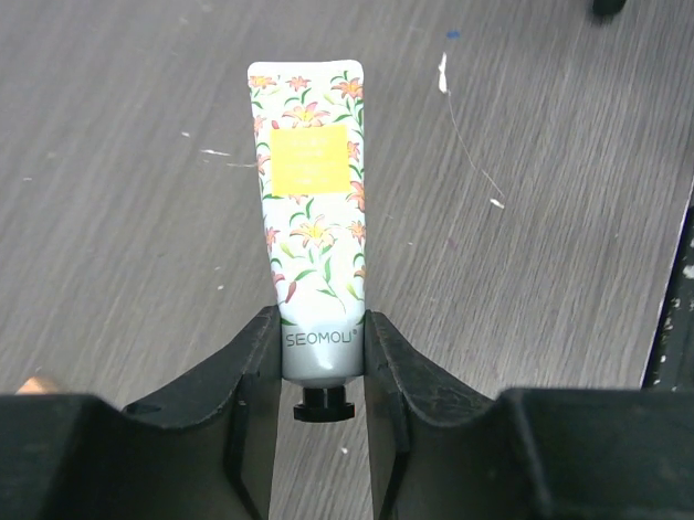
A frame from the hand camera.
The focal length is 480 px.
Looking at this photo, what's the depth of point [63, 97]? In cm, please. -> approx. 31 centimeters
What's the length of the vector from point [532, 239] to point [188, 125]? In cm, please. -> approx. 22 centimeters
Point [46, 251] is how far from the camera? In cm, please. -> approx. 29 centimeters
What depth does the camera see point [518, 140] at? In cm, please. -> approx. 28 centimeters
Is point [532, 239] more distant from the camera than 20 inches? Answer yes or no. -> no
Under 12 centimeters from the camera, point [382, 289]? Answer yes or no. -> no
